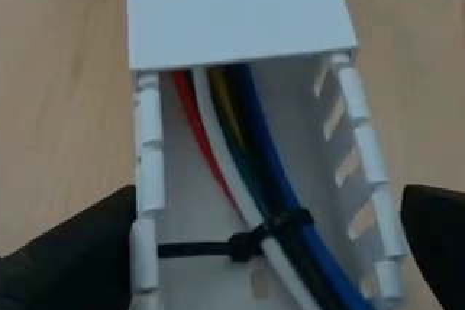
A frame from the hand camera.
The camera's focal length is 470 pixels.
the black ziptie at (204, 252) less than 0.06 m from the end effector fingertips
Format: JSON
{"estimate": true}
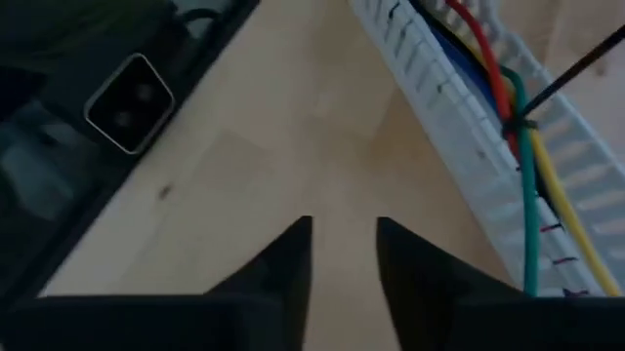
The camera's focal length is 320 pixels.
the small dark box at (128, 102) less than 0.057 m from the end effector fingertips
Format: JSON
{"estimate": false}
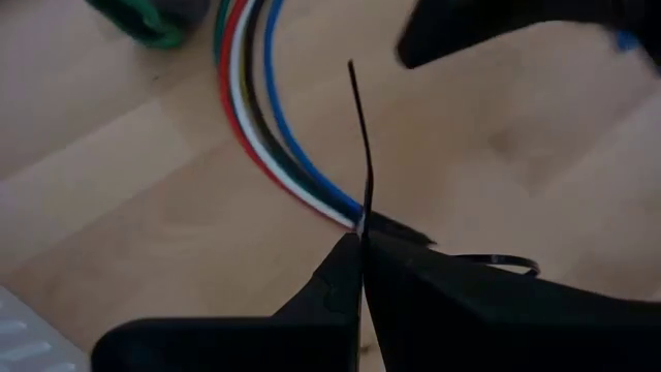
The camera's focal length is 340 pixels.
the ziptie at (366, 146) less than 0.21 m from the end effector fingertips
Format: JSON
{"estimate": true}
